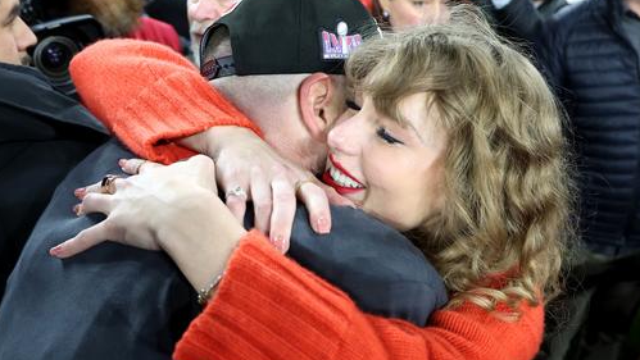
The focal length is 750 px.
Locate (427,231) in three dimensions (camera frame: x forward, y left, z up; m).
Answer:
(1.44, -0.21, -0.10)

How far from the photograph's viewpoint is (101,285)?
1071 millimetres

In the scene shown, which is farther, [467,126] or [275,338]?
[467,126]

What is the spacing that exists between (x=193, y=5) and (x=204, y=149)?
1.24m

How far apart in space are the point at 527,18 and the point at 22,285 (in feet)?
8.26

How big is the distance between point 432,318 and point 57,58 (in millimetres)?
1739

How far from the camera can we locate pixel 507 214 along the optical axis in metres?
1.43

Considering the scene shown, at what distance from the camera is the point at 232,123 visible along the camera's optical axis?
1.44 m

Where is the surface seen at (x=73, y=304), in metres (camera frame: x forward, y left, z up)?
(1.06, 0.35, -0.18)

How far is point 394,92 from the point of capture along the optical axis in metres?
1.34

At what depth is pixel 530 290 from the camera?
135cm

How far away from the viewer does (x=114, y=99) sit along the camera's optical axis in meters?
1.55

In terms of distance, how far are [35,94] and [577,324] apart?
2.38m

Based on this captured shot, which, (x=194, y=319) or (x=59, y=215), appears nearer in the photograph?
(x=194, y=319)

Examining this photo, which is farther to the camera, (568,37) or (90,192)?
(568,37)

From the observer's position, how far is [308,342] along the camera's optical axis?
98cm

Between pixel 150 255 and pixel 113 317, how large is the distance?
0.39ft

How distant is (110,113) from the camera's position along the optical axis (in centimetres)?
152

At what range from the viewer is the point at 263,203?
120 centimetres

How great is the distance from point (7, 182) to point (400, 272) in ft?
2.84

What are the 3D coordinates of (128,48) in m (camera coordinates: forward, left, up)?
(1.77, 0.45, 0.31)

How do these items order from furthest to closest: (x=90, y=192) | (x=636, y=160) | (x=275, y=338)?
(x=636, y=160) → (x=90, y=192) → (x=275, y=338)

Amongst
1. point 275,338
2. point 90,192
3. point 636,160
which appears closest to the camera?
point 275,338
